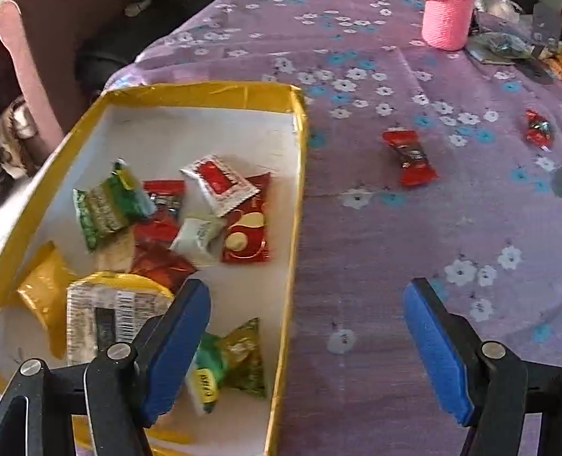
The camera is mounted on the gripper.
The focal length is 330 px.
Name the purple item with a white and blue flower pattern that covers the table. a tablecloth
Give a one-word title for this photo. Sorting
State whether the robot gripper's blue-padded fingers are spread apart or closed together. spread apart
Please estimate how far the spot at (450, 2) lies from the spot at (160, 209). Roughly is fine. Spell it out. forty-seven centimetres
